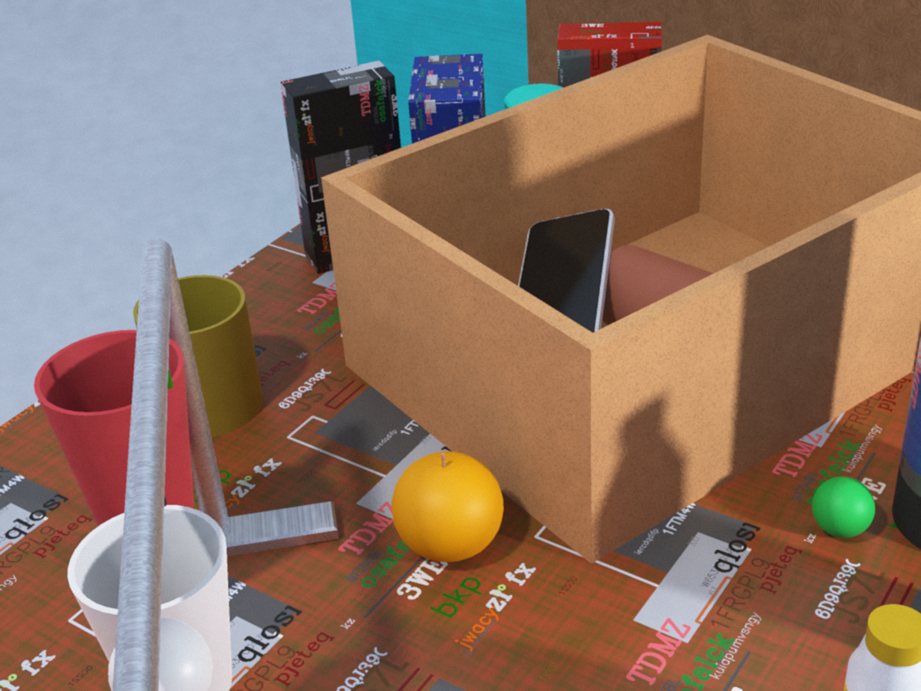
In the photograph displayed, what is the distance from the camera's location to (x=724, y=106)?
1.154m

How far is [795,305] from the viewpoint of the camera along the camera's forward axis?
2.869ft

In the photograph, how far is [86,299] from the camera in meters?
2.342

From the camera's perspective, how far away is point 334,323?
1.118 meters

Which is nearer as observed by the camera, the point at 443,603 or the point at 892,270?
the point at 443,603

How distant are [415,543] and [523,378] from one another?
0.127 metres

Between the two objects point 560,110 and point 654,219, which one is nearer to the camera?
point 560,110

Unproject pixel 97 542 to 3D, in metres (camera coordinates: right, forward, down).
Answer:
(-0.174, 0.629, 0.094)

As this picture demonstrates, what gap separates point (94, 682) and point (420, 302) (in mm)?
327

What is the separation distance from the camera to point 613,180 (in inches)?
45.06

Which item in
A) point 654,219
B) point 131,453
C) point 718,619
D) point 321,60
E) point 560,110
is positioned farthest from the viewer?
point 321,60

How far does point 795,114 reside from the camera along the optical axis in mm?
1090

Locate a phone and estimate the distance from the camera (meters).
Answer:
[570,265], 1.028 meters

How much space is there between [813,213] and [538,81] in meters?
0.544

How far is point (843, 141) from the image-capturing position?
1060 mm

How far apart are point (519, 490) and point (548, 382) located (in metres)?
0.115

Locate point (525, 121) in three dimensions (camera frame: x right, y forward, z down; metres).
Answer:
(0.052, 1.051, -0.179)

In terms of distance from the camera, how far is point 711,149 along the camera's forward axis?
1.189 metres
